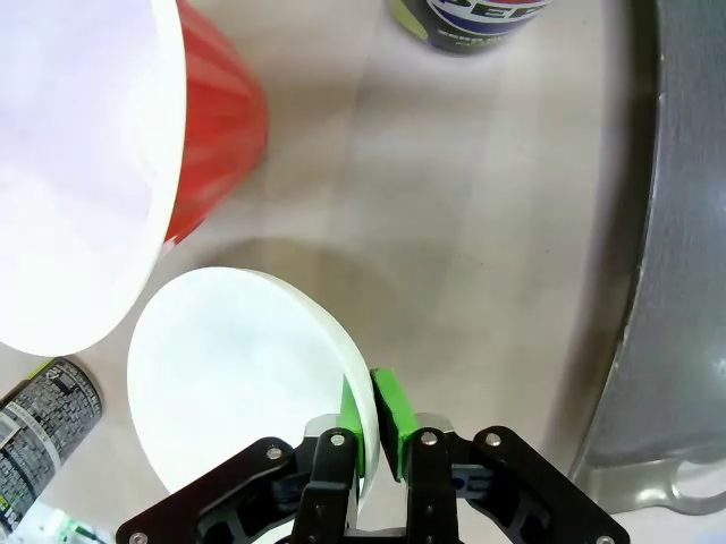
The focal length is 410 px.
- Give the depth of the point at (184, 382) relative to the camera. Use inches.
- 6.2 in.
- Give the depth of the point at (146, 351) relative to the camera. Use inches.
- 5.7 in.
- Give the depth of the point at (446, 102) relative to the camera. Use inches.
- 5.7 in.
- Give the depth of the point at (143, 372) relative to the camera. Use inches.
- 5.8 in.
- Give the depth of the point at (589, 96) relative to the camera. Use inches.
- 5.4 in.
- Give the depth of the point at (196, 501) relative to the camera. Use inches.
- 3.1 in.
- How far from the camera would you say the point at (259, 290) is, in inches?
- Looks like 5.3 in.
